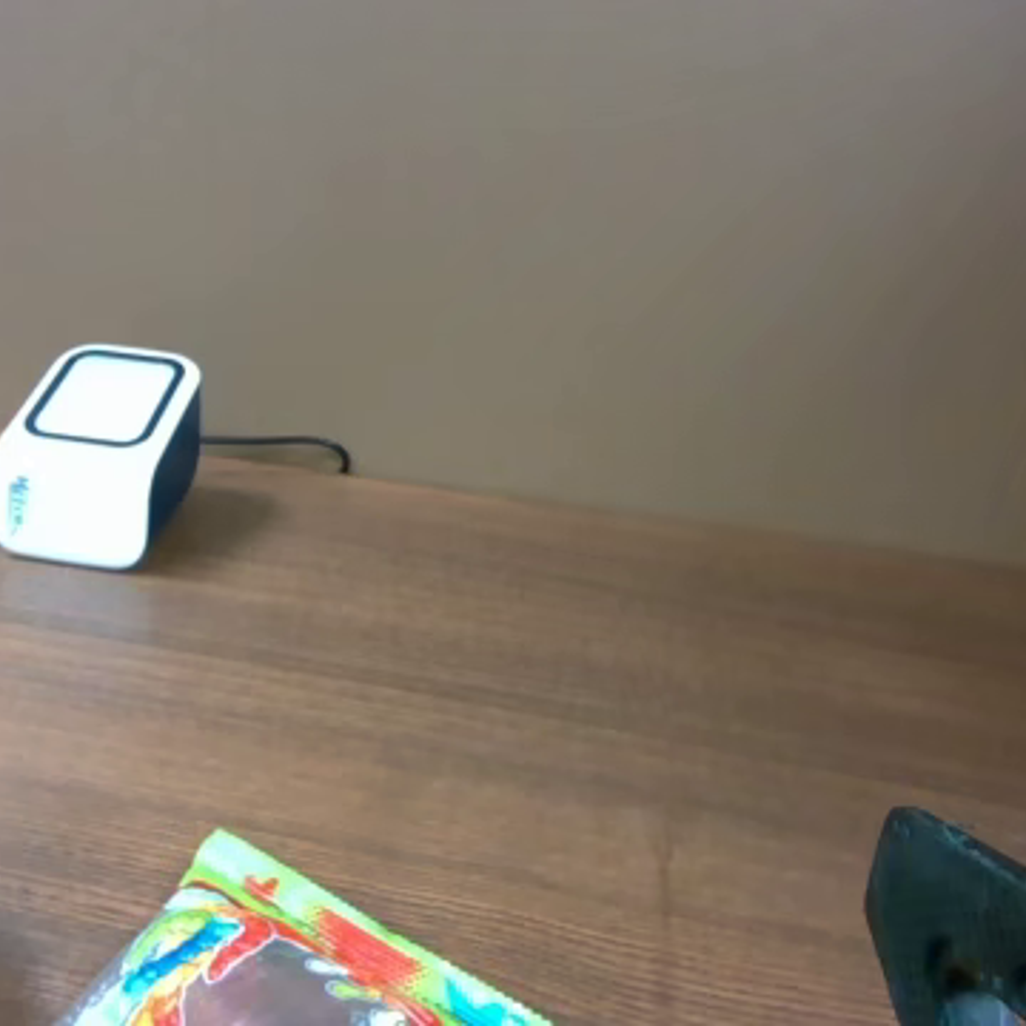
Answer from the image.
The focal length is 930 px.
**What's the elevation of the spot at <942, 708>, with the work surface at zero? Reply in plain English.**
Its height is 0 mm.

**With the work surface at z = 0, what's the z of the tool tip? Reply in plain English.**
I'd estimate 184 mm.

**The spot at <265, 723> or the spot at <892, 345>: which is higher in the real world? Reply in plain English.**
It's the spot at <892, 345>.

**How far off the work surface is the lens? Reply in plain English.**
The camera is at 255 mm.

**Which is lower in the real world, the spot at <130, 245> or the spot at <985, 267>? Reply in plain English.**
It's the spot at <130, 245>.

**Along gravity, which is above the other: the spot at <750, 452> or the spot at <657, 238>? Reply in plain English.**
The spot at <657, 238> is higher.

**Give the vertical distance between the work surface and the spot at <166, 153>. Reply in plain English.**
Its height is 198 mm.

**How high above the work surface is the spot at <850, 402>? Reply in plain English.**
It's 95 mm up.

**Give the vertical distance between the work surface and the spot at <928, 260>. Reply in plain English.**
Its height is 186 mm.

